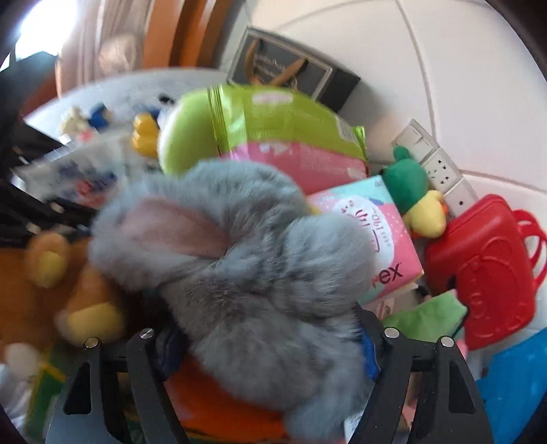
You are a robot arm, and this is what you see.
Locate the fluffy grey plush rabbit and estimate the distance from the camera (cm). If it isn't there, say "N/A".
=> (239, 266), 7 cm
